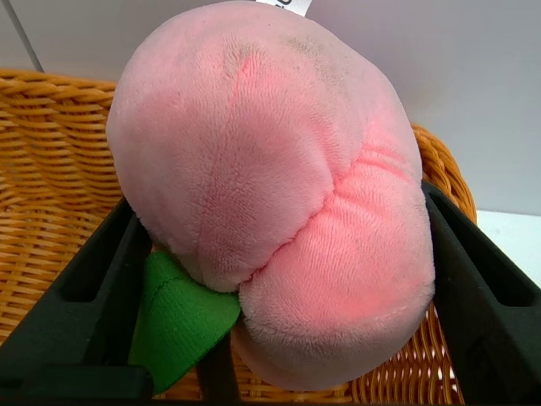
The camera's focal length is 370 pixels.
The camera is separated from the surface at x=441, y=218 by 4.2 in.
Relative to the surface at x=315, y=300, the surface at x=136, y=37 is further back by 3.5 in.
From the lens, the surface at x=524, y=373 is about 2.7 in away.
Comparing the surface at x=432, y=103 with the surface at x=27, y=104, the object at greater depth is the surface at x=432, y=103.
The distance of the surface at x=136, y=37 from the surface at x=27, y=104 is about 2.5 in.
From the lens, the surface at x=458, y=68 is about 7.2 in away.
